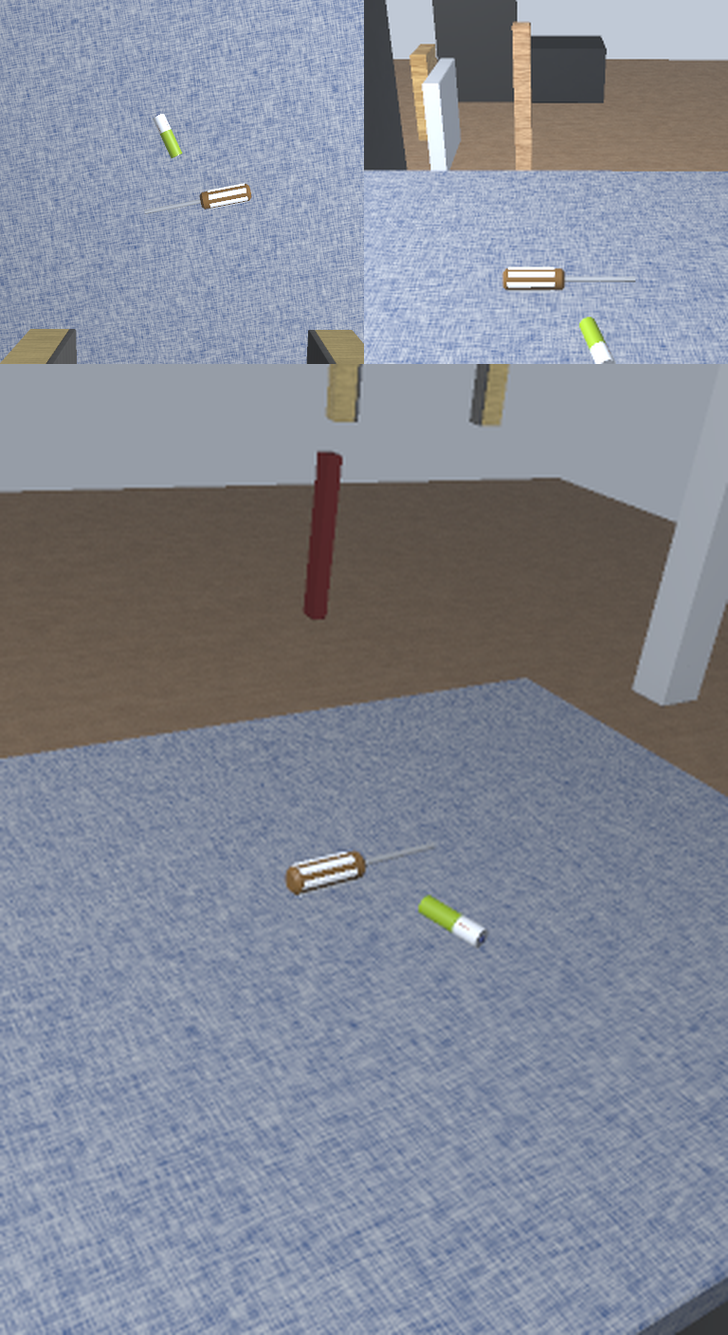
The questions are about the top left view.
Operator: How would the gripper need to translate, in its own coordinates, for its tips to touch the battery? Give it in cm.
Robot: 3.0 centimeters left, 7.4 centimeters up and 29.5 centimeters forward to reach the battery.
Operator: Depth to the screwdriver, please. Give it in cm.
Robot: It's 40.0 centimeters away.
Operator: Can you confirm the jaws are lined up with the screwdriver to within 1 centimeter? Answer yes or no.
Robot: no
